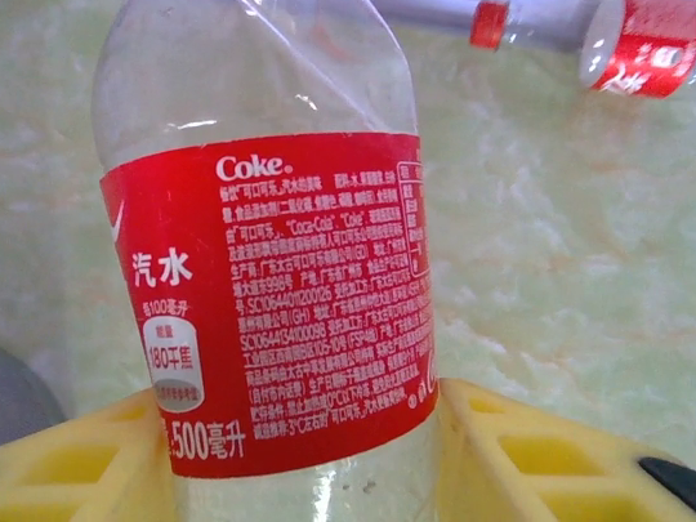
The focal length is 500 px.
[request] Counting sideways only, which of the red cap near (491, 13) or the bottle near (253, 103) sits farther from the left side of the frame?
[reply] the red cap
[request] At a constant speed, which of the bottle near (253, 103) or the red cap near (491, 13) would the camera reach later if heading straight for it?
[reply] the red cap
